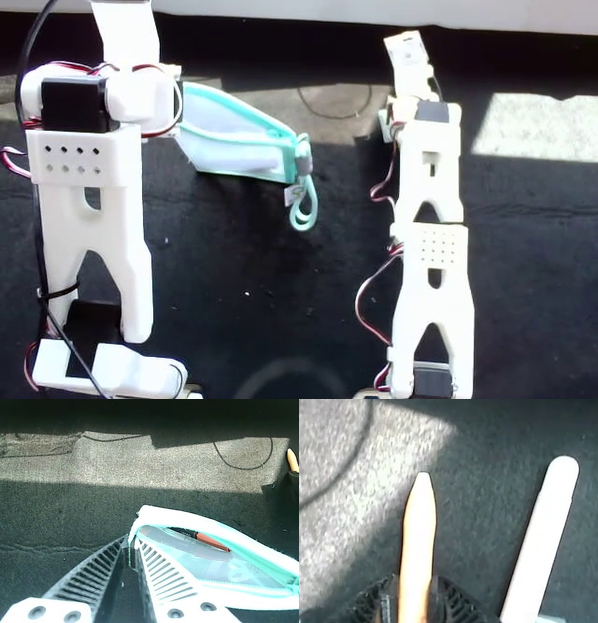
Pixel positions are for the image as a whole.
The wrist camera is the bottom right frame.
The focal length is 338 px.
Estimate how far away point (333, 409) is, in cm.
13.7
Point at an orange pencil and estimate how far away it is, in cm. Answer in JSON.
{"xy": [419, 531], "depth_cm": 13.1}
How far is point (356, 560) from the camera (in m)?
0.13
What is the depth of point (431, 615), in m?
0.12
